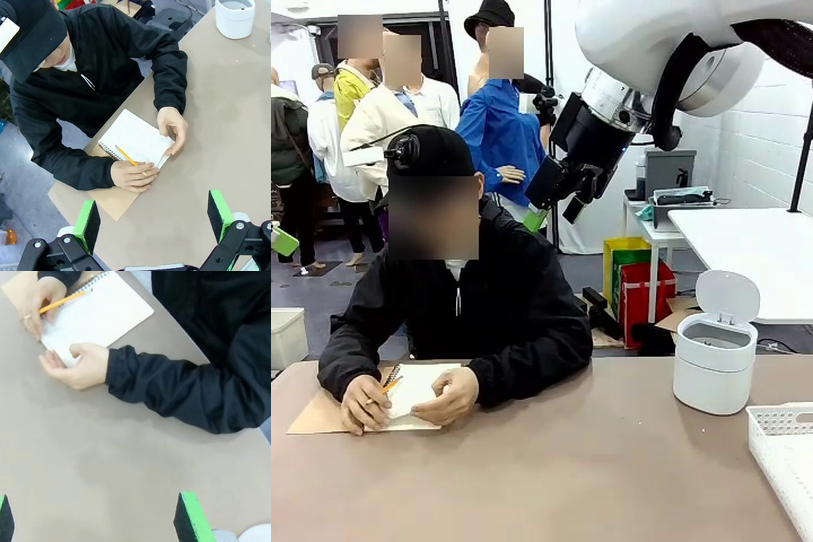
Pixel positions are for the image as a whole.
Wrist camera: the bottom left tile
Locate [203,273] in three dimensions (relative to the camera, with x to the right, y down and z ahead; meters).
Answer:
(0.126, -0.244, 0.491)

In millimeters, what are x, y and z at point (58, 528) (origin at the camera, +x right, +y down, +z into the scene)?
(-140, 222, 488)

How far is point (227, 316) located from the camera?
1.632ft

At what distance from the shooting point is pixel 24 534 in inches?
19.09

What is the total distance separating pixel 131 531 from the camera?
489 mm

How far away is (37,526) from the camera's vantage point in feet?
1.603

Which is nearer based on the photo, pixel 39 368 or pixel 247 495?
pixel 247 495

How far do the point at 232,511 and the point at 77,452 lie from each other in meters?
0.306

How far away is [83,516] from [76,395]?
8.77 inches

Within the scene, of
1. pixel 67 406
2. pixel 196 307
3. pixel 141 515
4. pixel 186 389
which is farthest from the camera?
pixel 196 307

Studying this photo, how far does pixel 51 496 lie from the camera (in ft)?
1.639

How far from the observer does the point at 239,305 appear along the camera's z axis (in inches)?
18.25

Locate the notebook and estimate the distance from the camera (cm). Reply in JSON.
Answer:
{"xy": [98, 309], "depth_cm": 56.5}

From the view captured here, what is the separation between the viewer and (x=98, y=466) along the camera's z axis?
0.510 metres

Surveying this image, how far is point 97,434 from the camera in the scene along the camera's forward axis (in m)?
0.521

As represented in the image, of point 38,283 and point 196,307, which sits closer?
point 38,283

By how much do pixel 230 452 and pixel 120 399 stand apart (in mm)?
223

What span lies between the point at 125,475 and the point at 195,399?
181 millimetres
